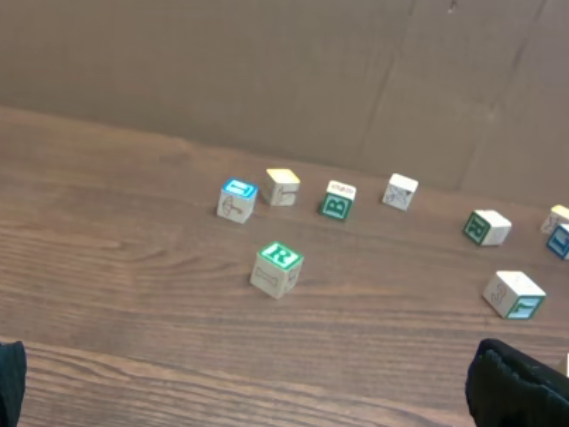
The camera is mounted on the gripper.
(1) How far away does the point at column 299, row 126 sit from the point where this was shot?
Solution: About 24.0 inches.
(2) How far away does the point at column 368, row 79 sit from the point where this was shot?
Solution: About 22.8 inches.
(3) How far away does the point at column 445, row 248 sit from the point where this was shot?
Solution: About 20.2 inches.
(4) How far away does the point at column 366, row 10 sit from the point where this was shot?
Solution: About 21.2 inches.
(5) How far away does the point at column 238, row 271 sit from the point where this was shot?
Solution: About 15.5 inches.
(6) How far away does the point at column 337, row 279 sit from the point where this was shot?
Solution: About 16.5 inches.
